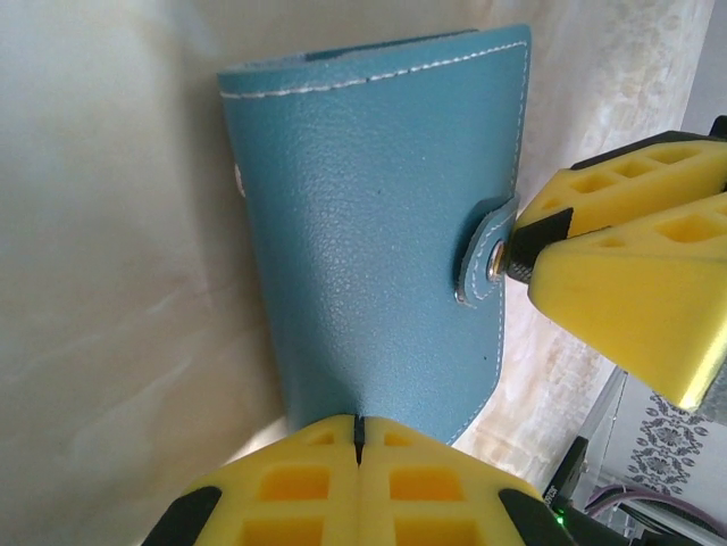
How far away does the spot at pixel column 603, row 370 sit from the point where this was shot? 17.7 inches.
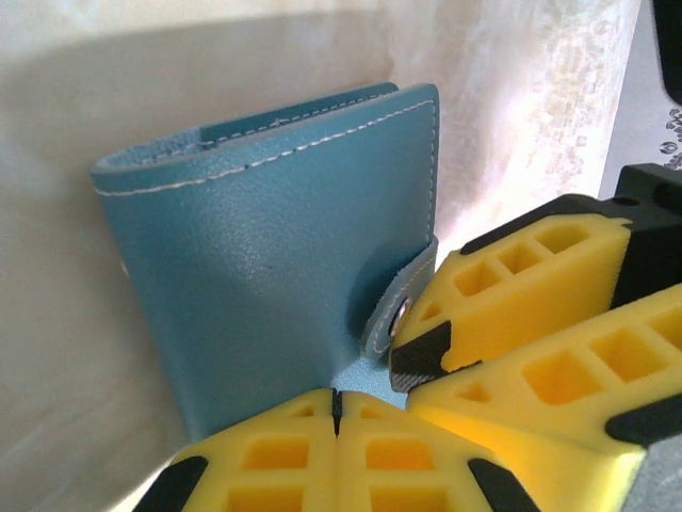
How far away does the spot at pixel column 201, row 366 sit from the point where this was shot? 2.7 inches.
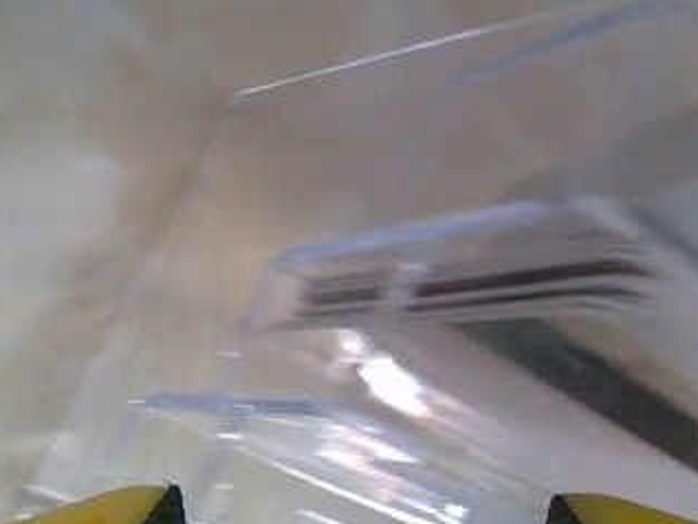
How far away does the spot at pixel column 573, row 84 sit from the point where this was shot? 8.1 inches.
